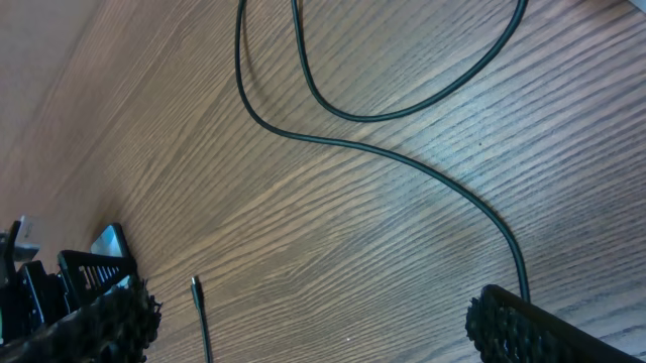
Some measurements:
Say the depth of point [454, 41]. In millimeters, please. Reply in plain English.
Somewhere near 215 millimetres.
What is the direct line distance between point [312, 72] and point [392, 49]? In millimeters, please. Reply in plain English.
approx 68 millimetres
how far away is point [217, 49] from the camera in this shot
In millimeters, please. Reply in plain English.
Somewhere near 328 millimetres.
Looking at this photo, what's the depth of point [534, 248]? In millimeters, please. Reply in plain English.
The camera is 193 millimetres from point [534, 248].
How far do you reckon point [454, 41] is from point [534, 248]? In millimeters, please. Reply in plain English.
approx 140 millimetres
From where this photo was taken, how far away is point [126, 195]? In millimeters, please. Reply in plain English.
It's 416 millimetres away.
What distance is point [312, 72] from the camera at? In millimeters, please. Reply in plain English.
Close to 271 millimetres.
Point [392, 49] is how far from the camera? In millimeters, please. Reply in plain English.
The camera is 237 millimetres from point [392, 49].
